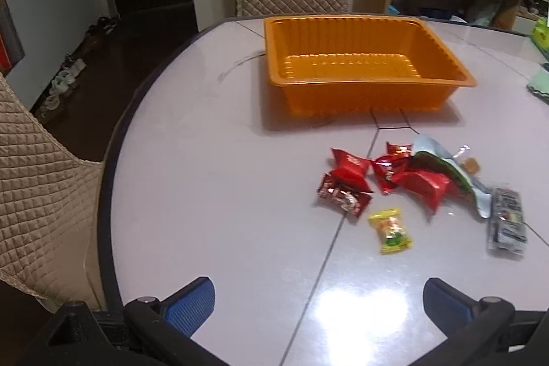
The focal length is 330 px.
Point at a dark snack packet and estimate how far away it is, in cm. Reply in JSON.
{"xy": [351, 200], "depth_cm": 33.1}
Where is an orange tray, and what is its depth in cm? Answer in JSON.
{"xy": [331, 63], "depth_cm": 51.6}
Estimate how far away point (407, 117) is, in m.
0.44
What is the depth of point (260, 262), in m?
0.31
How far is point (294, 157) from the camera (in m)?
0.39
